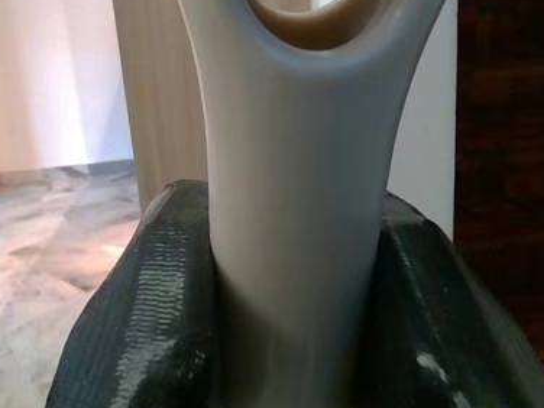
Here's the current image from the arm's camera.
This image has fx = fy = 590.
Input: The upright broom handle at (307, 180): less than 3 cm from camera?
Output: No.
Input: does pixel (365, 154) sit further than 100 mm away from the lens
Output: No.
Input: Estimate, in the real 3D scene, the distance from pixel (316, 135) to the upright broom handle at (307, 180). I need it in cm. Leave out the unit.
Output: 0.5
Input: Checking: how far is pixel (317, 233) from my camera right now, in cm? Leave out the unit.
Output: 6.5
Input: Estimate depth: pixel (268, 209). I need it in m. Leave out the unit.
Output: 0.064
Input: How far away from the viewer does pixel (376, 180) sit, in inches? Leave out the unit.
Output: 2.7
